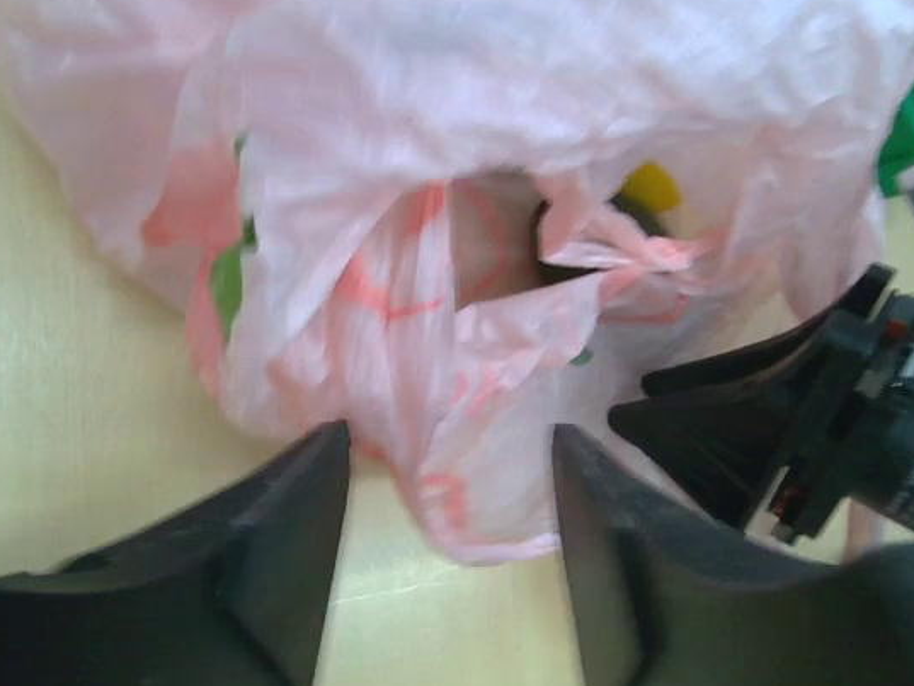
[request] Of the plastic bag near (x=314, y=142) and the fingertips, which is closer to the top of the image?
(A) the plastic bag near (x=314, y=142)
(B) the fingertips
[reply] (A) the plastic bag near (x=314, y=142)
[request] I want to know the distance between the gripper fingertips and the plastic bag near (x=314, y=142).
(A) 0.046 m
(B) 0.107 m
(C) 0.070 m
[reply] (C) 0.070 m
